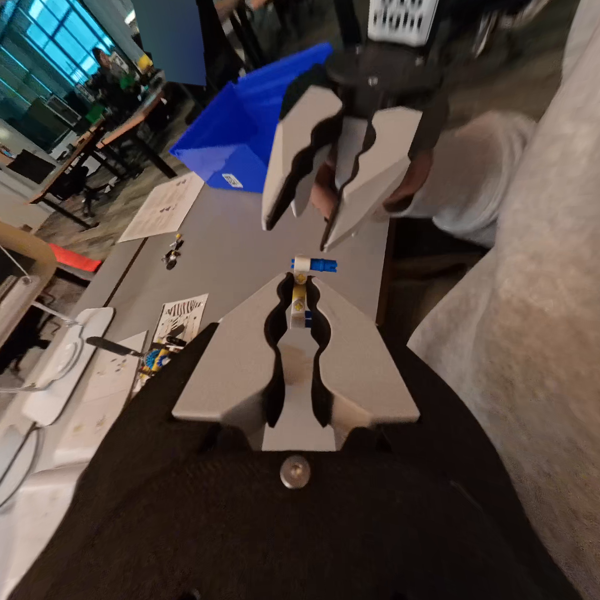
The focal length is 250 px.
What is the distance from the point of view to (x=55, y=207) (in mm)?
3431

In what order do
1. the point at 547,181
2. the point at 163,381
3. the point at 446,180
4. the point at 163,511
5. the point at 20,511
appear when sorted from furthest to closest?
the point at 20,511
the point at 446,180
the point at 547,181
the point at 163,381
the point at 163,511

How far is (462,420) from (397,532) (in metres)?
0.033

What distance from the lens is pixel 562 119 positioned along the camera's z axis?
13.6cm

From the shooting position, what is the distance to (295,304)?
138mm

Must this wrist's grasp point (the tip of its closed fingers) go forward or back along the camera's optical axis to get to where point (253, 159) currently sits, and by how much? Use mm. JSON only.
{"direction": "forward", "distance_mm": 208}

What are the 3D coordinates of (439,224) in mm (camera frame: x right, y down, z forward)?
(147, -80, 267)

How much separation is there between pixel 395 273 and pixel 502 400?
21.4cm

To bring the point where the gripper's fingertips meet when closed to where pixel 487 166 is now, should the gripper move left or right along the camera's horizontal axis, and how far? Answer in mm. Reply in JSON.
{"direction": "right", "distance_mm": 168}

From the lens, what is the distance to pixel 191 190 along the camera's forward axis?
2.059 ft

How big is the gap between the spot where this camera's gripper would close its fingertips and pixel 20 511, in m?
0.476

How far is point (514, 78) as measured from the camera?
1245 mm

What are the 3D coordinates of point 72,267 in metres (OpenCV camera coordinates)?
(-1.654, -0.233, 1.829)

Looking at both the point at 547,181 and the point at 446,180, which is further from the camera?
the point at 446,180

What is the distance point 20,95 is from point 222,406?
27.151 feet

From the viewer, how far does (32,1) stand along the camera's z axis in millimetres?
4477

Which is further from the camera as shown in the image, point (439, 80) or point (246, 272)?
point (246, 272)

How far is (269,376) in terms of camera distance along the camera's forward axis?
2.93 inches

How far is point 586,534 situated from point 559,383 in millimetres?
52

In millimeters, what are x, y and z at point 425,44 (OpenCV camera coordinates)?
(79, -161, 159)

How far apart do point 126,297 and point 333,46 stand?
326.8cm

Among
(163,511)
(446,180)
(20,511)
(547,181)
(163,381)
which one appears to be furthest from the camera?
(20,511)

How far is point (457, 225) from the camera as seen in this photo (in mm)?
256

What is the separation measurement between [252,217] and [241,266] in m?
0.107

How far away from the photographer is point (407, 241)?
1.070 ft

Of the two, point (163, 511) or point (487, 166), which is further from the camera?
point (487, 166)

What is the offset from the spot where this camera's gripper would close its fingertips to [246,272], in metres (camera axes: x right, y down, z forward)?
(-0.080, -0.027, 0.221)
